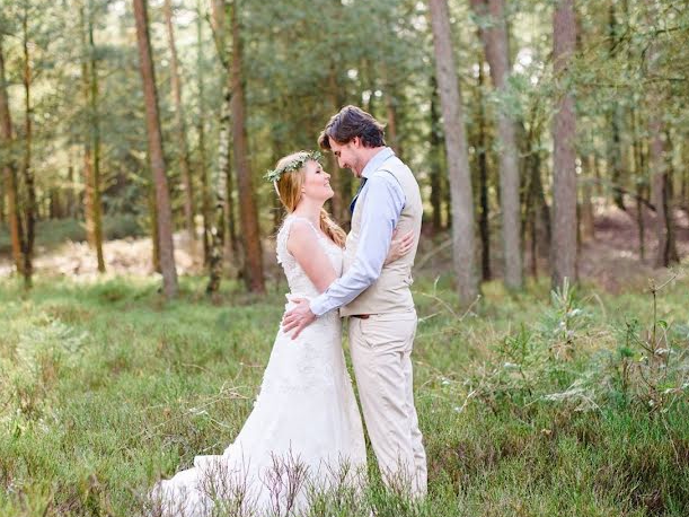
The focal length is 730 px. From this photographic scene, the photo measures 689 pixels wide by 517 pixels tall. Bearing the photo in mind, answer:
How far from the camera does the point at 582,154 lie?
20655 mm

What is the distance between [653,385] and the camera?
5.97 m

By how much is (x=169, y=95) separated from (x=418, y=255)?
13.4 metres

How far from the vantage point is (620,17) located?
10023 millimetres

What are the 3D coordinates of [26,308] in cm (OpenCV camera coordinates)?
(-637, 101, 1448)

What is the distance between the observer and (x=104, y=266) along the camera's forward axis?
27081 mm

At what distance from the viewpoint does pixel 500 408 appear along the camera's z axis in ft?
21.4

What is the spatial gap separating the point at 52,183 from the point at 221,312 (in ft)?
85.6

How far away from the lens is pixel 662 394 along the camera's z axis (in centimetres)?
597

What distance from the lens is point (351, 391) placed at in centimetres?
485

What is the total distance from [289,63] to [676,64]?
1476 centimetres

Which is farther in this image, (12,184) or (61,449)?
(12,184)

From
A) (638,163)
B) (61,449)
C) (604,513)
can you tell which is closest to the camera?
(604,513)

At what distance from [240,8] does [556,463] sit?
18039mm

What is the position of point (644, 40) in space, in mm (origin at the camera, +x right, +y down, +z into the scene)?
(3033, -2203, 7600)

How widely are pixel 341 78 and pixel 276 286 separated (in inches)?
275

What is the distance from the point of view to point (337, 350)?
4694mm

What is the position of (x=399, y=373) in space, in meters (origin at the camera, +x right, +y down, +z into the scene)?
(0.34, 0.70, 4.48)

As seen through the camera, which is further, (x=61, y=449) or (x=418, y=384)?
(x=418, y=384)

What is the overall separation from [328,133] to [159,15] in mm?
26037

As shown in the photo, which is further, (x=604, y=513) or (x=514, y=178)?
(x=514, y=178)

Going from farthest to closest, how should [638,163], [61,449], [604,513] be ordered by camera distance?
[638,163] > [61,449] > [604,513]

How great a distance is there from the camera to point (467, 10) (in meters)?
21.9
